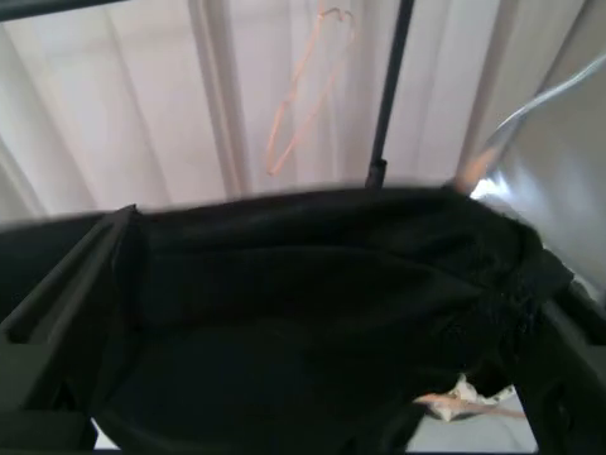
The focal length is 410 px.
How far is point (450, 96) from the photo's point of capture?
1.25 m

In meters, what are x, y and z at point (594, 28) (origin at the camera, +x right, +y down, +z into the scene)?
(0.898, -0.618, 1.374)

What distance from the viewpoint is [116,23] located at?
2.673 ft

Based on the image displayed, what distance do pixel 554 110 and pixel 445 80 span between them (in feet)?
1.93

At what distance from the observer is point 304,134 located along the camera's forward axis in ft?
3.86

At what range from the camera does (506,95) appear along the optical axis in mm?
1513

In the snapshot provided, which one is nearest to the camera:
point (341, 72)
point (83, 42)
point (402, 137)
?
point (83, 42)

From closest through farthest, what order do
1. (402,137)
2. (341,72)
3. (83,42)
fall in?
(83,42)
(341,72)
(402,137)

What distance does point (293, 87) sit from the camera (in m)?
1.06

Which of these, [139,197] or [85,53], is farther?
[139,197]

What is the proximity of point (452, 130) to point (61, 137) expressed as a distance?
1.14 meters

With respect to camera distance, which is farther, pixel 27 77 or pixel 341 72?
pixel 341 72

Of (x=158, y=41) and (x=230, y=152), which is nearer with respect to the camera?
(x=158, y=41)

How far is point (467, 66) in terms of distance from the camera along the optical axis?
3.918ft

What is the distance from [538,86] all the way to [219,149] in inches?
46.95

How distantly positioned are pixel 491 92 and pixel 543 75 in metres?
0.24

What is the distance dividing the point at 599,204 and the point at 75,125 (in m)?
1.64

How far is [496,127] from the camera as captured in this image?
162.9 centimetres

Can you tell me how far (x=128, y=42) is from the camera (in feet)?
2.79

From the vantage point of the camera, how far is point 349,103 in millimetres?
1152

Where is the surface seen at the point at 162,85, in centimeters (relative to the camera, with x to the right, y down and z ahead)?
(-33.3, -33.6, 94.5)

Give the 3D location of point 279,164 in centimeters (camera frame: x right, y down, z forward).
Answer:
(-7.3, -18.7, 123.8)

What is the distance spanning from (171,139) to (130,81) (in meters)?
0.19
